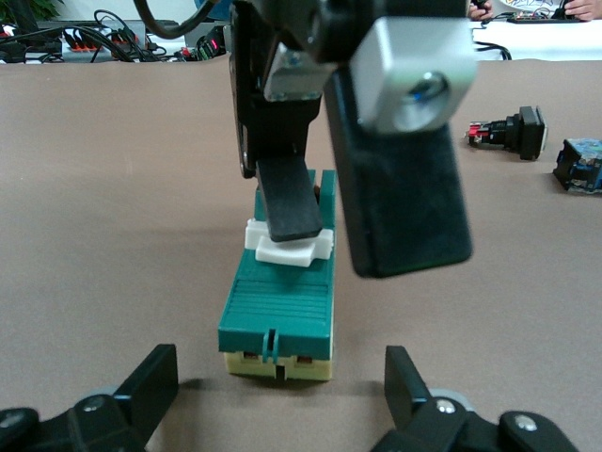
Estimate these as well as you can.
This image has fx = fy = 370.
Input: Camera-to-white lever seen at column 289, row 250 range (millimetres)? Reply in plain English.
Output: Its depth is about 152 millimeters.
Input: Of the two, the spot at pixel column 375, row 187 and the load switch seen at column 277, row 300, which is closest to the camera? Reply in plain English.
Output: The spot at pixel column 375, row 187 is closest.
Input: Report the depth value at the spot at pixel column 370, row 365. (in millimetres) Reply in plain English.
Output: 156 millimeters from the camera.
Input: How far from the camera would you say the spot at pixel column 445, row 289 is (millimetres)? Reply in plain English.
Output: 193 millimeters from the camera.
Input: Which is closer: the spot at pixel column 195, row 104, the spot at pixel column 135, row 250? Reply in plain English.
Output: The spot at pixel column 135, row 250 sits closer.
